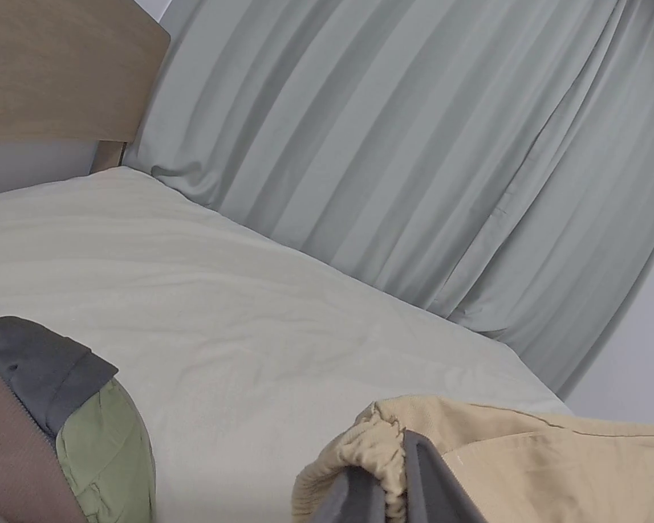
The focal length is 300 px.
Operator: i need the depth for point [561, 125]
Answer in centimetres.
Robot: 97.5
Operator: So which is further, point [262, 454] or point [272, 389]?
Robot: point [272, 389]
Operator: So how far is point [205, 277] from point [561, 125]? Answer in centimetres.
Robot: 145.4
Operator: Which one is more in the foreground, point [474, 84] or point [205, 277]?
Robot: point [205, 277]
